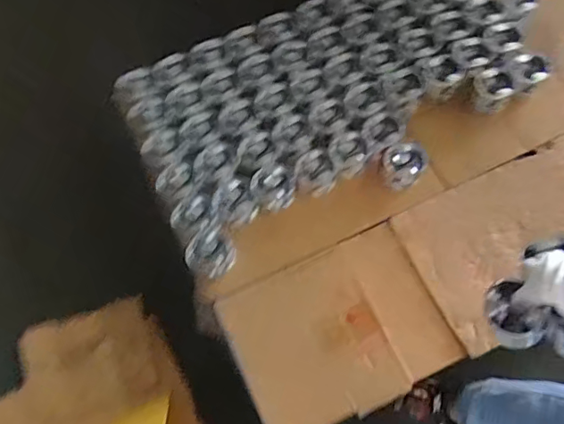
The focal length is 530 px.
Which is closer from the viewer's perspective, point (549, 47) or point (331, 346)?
point (331, 346)

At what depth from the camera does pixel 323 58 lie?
1.151 metres

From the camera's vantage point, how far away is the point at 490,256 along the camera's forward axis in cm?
102.2

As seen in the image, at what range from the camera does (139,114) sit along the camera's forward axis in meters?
1.098

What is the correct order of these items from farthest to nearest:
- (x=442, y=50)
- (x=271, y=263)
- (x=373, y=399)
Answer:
(x=442, y=50), (x=271, y=263), (x=373, y=399)

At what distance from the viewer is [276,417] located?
920 mm

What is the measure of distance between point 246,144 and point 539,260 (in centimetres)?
60.1

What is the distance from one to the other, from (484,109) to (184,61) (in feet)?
2.110

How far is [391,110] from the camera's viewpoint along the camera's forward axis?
1092 millimetres

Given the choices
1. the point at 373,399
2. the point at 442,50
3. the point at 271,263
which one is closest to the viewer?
the point at 373,399

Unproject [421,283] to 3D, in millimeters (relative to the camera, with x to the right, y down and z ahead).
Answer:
(269, 138, 1021)

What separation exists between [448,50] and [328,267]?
1.742ft

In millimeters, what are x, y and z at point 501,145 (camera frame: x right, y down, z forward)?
(486, -146, 1174)

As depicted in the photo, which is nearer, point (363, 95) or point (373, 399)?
point (373, 399)

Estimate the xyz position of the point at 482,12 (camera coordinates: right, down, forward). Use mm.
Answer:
(431, -428, 1141)

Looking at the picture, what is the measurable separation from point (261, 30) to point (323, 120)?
0.847ft

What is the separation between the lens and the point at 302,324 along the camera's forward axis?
0.984 m

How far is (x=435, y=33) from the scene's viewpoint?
114.7cm

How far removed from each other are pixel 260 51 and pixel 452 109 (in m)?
0.434

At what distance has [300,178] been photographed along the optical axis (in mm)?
1051

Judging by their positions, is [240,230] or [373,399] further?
[240,230]

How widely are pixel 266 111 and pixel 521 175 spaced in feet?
1.770

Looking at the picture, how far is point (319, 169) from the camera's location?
1.054m
